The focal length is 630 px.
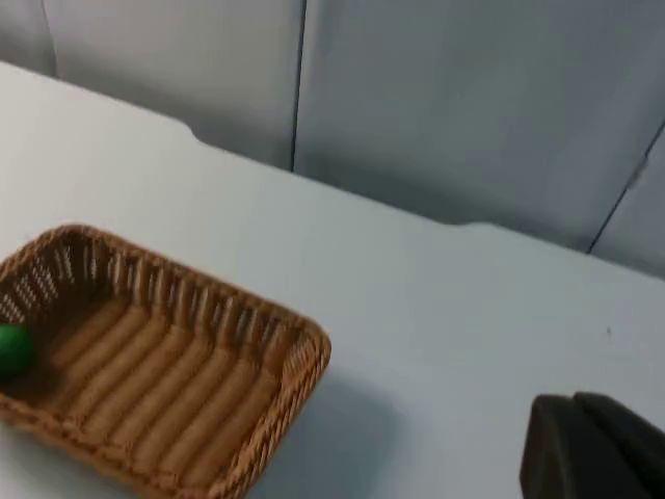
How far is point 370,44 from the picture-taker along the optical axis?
0.745 metres

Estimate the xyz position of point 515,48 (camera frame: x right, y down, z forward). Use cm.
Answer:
(19.7, -23.5, 68.4)

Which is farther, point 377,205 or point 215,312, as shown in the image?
point 377,205

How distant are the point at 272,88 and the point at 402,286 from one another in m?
0.344

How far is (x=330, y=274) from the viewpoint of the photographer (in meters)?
0.666

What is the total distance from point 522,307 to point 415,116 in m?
0.274

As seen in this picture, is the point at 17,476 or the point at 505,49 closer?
the point at 17,476

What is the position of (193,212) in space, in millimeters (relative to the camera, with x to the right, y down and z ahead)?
(-152, -61, 703)

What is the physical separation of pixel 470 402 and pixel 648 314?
25.2 centimetres

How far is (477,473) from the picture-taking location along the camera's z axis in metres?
0.533

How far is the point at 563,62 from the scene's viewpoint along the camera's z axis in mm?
675

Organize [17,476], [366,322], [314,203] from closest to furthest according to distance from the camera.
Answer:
[17,476] < [366,322] < [314,203]

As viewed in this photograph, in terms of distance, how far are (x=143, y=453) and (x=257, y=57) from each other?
53.0 cm

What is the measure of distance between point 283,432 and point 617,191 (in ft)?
1.704

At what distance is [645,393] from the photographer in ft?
2.017

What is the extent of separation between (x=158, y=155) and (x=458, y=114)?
14.28 inches

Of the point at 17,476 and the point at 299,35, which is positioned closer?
the point at 17,476

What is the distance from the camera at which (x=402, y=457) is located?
1.750 ft

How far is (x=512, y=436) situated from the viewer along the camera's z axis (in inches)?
22.12

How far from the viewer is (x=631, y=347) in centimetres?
65.2

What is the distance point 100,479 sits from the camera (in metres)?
0.488

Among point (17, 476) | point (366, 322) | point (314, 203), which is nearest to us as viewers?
point (17, 476)

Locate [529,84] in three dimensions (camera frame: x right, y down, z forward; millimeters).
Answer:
(219, -202, 705)
